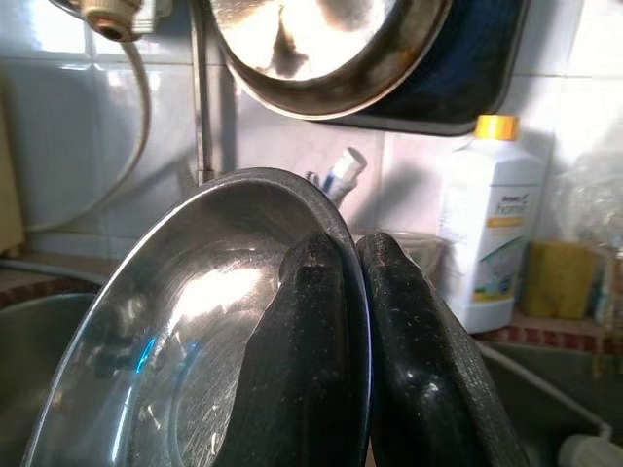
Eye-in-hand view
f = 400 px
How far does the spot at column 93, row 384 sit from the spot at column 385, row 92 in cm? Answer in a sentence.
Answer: The direct distance between the spot at column 385, row 92 and the spot at column 93, row 384 works out to 36 centimetres.
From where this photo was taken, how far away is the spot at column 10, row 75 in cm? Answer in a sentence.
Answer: The camera sees the spot at column 10, row 75 at a depth of 54 centimetres.
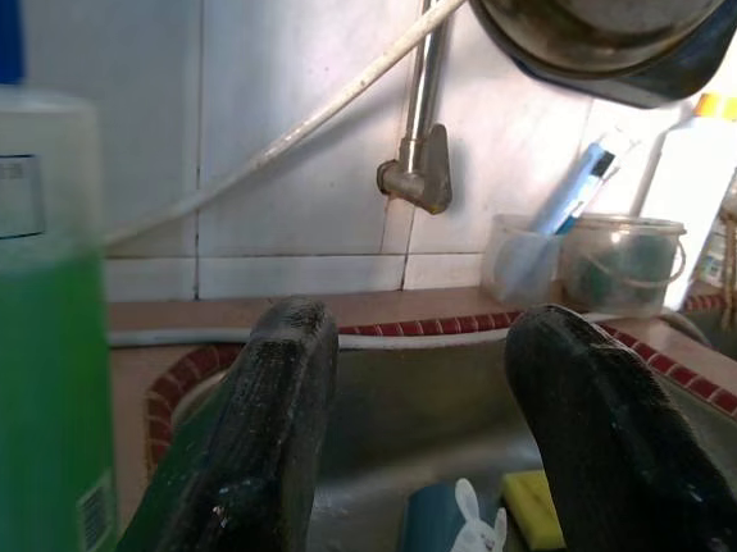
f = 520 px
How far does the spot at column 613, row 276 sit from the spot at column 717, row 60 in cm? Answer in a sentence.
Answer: The direct distance between the spot at column 717, row 60 and the spot at column 613, row 276 works out to 25 centimetres.
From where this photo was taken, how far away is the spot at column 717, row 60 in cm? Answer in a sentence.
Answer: The camera sees the spot at column 717, row 60 at a depth of 52 centimetres.
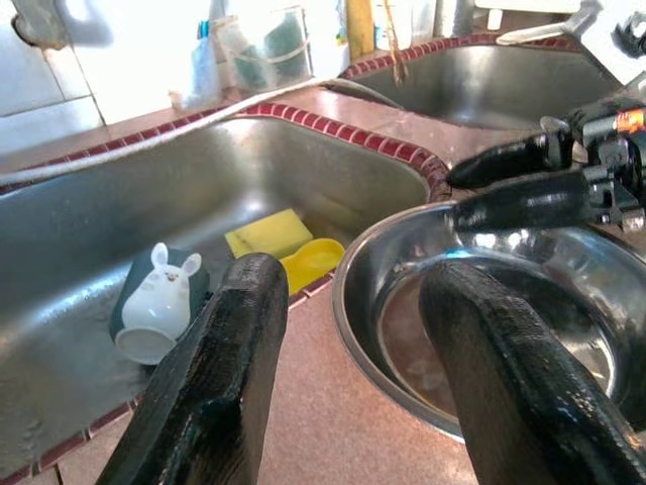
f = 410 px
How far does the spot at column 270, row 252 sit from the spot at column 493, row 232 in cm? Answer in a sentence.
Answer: The direct distance between the spot at column 493, row 232 and the spot at column 270, row 252 works out to 31 centimetres.
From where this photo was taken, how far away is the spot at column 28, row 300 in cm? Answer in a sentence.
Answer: The camera sees the spot at column 28, row 300 at a depth of 42 centimetres.
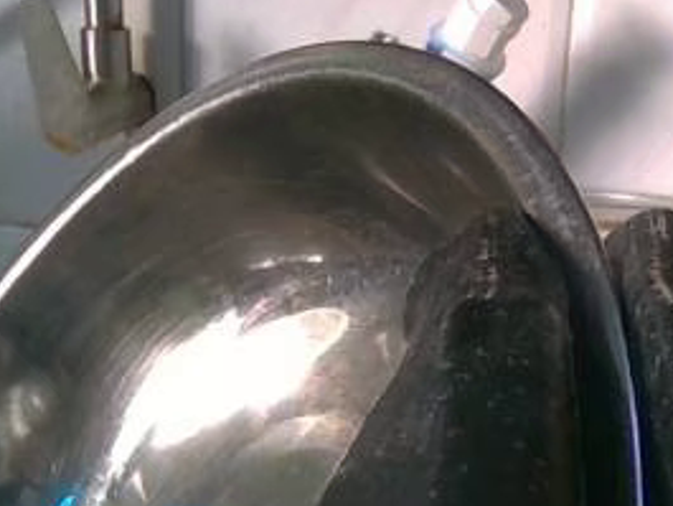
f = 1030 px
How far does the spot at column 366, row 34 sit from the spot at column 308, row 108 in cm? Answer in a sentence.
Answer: The direct distance between the spot at column 308, row 108 and the spot at column 366, row 34 works out to 36 centimetres.
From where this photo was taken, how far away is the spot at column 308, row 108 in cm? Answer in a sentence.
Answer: The camera sees the spot at column 308, row 108 at a depth of 16 centimetres.
